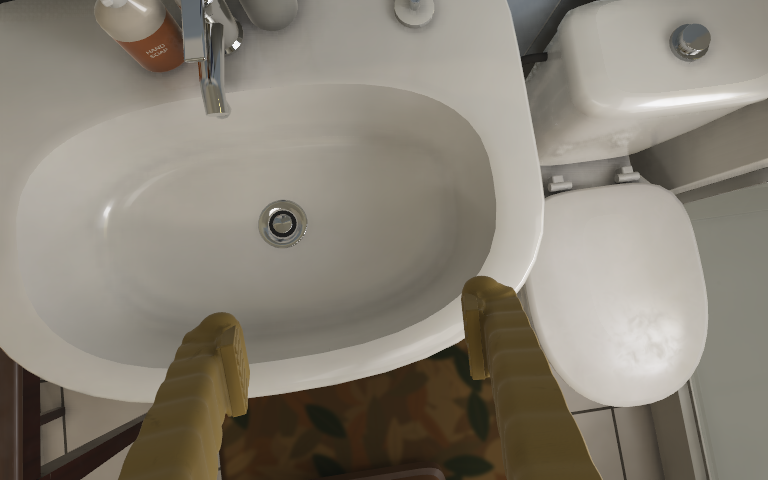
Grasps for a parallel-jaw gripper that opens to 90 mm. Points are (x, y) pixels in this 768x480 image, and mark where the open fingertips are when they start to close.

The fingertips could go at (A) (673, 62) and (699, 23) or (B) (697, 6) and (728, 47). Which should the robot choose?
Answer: A

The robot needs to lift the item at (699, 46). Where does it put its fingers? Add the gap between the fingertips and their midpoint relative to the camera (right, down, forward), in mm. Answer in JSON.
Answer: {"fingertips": [[672, 24], [705, 64]], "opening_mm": 73, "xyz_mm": [429, -275, 622]}

